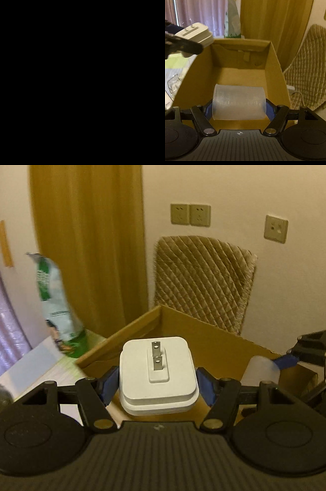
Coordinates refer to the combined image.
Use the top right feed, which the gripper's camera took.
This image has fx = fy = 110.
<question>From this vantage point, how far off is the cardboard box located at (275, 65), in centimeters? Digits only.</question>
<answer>26.9</answer>
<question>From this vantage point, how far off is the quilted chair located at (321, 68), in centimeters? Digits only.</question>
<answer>45.4</answer>
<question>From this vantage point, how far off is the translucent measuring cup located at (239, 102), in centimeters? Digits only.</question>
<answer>12.3</answer>
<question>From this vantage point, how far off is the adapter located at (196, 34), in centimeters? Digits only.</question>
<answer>14.3</answer>
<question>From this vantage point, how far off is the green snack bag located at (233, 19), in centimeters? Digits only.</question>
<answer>39.6</answer>
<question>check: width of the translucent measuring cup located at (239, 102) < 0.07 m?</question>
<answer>yes</answer>
